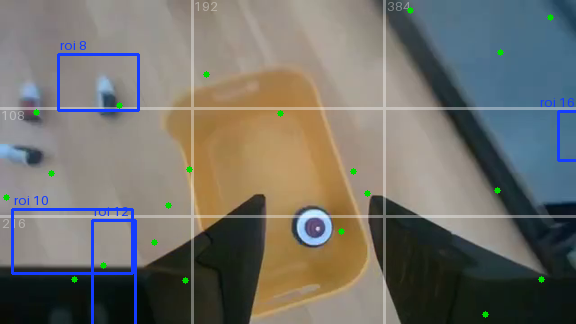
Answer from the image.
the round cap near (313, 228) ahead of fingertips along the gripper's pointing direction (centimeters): 9.0
